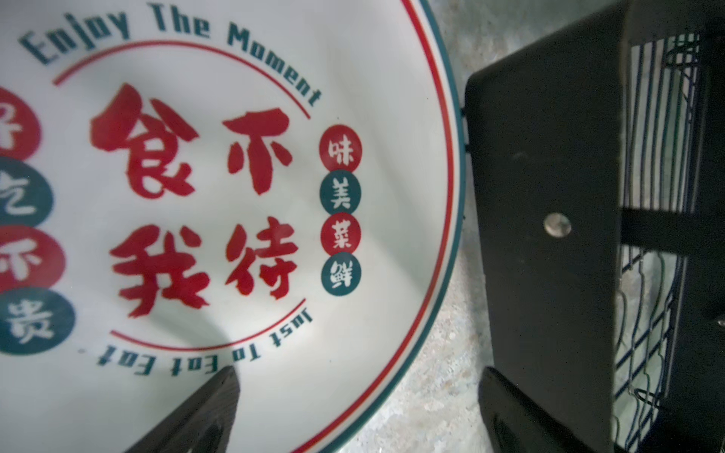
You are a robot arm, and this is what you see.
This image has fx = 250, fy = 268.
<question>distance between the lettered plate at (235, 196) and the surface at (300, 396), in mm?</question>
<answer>Roughly 79 millimeters in a straight line.</answer>
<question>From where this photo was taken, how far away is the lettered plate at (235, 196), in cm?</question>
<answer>9.0 centimeters, roughly.</answer>
